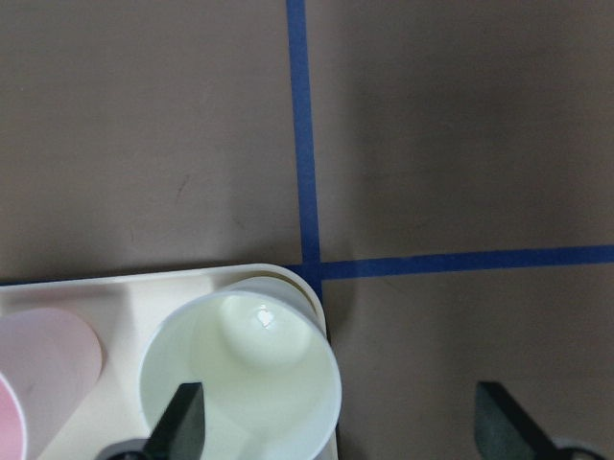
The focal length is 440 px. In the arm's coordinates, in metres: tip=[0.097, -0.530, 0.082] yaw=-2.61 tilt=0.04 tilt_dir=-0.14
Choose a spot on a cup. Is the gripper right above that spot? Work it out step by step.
Cup: at (50, 350)
Spot straight below the gripper: (337, 325)
Gap right in the image ≈ -0.133 m
Gap up in the image ≈ 0.001 m
Image right, in the arm's axes = (cos(yaw), sin(yaw)) = (cos(-2.61), sin(-2.61)) = (-0.862, -0.507)
Image up, in the arm's axes = (-sin(yaw), cos(yaw)) = (0.507, -0.862)
Move = gap right × image right + gap up × image up = -0.133 × (-0.862, -0.507) + 0.001 × (0.507, -0.862) = (0.115, 0.067) m
Goal = tip + move = (0.097, -0.530) + (0.115, 0.067) = (0.212, -0.463) m
Length of the move = √(0.115² + 0.067²) = 0.133 m
Lined up (within 0.02 m)? 0.133 ≥ 0.02, so no
